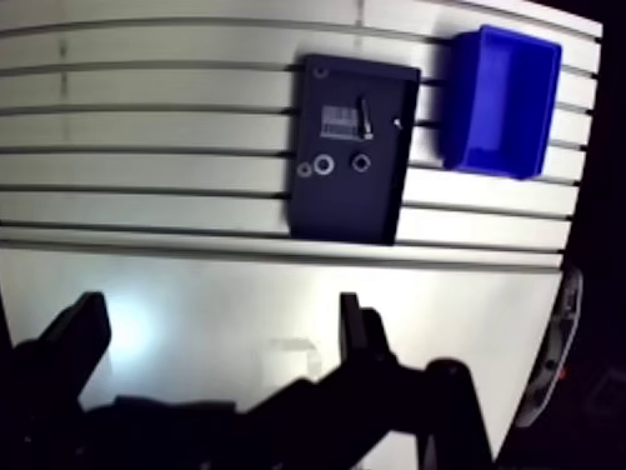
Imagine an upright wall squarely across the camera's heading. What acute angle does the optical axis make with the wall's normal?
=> 72 deg
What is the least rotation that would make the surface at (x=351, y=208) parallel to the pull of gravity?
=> 88 deg
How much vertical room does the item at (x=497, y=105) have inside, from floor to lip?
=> 7.2 centimetres
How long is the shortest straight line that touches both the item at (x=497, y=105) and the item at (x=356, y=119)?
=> 3.6 centimetres
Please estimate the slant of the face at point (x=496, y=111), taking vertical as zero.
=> 89 deg
